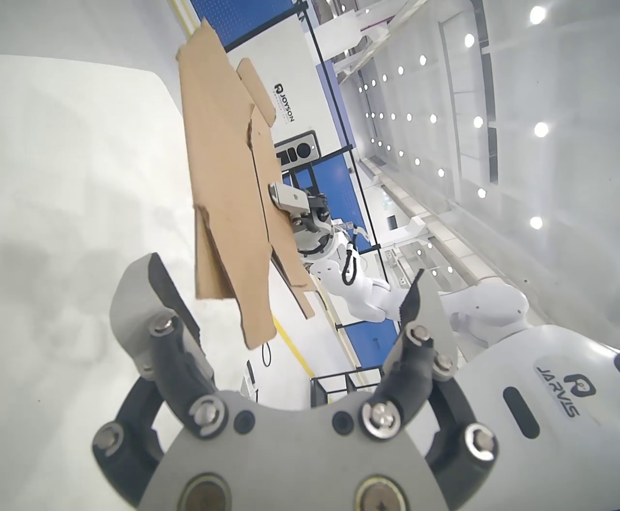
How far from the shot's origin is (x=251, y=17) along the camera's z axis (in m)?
2.217

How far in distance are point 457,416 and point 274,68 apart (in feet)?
10.559

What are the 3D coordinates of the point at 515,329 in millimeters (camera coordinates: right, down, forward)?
(427, 136, 428)

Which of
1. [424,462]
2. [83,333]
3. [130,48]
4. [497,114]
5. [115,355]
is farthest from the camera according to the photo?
[497,114]

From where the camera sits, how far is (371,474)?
0.154ft

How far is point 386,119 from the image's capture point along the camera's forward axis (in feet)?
20.857

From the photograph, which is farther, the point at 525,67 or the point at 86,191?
the point at 525,67

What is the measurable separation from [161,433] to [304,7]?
3328 mm

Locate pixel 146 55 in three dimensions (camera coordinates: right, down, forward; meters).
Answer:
(-1.028, -1.398, 1.470)

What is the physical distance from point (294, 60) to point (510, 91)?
314.7 cm

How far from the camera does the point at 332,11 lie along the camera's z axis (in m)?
3.734

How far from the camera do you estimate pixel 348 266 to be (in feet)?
1.080

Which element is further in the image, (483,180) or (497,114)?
(483,180)

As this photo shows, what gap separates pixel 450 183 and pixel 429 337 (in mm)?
6169

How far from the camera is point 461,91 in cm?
384.0

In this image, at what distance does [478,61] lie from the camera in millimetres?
3306

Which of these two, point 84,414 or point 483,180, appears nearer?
point 84,414

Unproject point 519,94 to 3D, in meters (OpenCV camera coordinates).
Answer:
(3.089, -2.285, 2.891)

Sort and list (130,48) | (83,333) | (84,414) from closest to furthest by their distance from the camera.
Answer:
(84,414) → (83,333) → (130,48)

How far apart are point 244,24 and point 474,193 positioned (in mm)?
4753

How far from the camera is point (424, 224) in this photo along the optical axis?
5626 millimetres

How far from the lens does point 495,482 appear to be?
26.1cm

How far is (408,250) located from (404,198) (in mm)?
1422
